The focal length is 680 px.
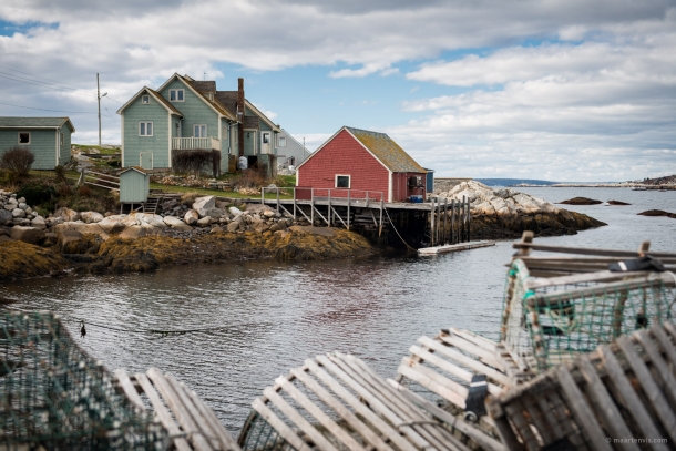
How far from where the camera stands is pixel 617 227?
185 ft

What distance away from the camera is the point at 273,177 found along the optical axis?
50094 millimetres

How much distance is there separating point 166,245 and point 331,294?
10182mm

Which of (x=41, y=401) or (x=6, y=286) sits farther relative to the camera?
(x=6, y=286)

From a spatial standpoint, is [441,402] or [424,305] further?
[424,305]

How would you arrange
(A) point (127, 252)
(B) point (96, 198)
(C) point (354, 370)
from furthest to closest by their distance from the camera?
(B) point (96, 198)
(A) point (127, 252)
(C) point (354, 370)

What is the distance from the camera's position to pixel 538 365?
5.91 metres

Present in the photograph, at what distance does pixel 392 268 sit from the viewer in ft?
96.3

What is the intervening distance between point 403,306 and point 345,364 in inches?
521

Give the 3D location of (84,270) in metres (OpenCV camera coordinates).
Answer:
(-9.63, 1.73, 25.77)

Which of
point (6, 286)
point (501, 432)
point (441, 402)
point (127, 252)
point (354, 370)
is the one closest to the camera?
point (501, 432)

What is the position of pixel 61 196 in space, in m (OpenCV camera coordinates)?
(-13.89, -1.45, 34.03)

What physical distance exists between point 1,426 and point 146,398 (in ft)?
18.7

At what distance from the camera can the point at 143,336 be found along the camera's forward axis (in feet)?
54.3

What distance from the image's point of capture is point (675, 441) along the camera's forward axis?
506cm

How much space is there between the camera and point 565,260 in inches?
262

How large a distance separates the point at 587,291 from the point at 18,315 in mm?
6298

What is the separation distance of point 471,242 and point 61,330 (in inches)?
1300

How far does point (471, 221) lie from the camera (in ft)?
155

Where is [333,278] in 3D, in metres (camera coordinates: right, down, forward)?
(-0.19, 2.06, 26.27)

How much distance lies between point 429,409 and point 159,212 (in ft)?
96.8

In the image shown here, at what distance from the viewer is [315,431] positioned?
664 cm
